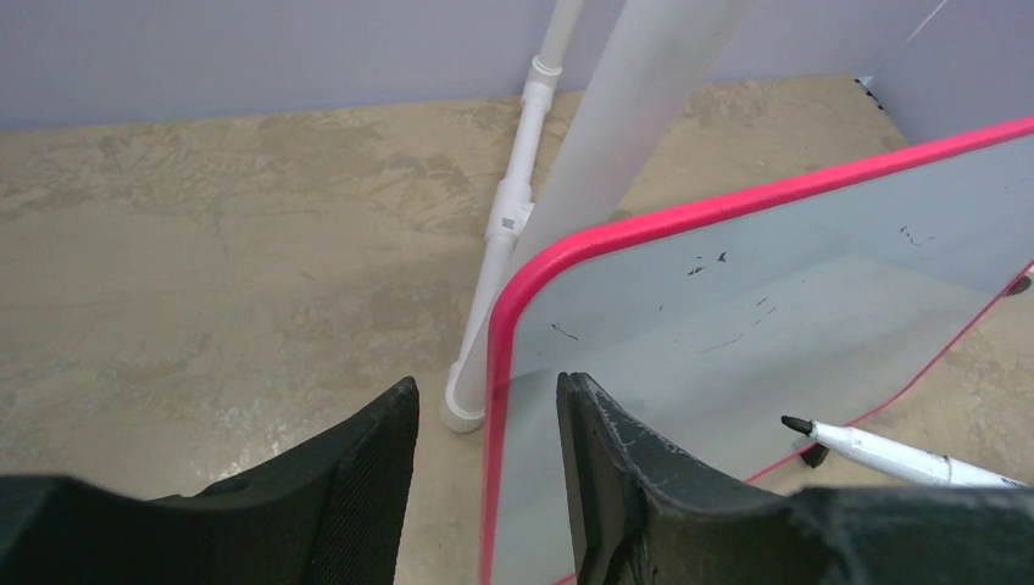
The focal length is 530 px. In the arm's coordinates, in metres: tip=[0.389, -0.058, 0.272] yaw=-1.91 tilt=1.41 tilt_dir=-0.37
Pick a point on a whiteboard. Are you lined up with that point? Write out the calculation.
Whiteboard: at (762, 304)
Where the gripper would land, going straight down: (497, 383)
Gap right in the image ≈ 0.104 m
Gap up in the image ≈ 0.045 m
Image right, in the arm's axes = (cos(yaw), sin(yaw)) = (cos(-1.91), sin(-1.91)) = (-0.333, -0.943)
Image up, in the arm's axes = (-sin(yaw), cos(yaw)) = (0.943, -0.333)
Move = gap right × image right + gap up × image up = 0.104 × (-0.333, -0.943) + 0.045 × (0.943, -0.333) = (0.008, -0.113) m
Target = tip + move = (0.389, -0.058) + (0.008, -0.113) = (0.397, -0.171) m
Distance to move = √(0.008² + (-0.113)²) = 0.113 m
Lined up (within 0.02 m)? 0.113 ≥ 0.02, so no
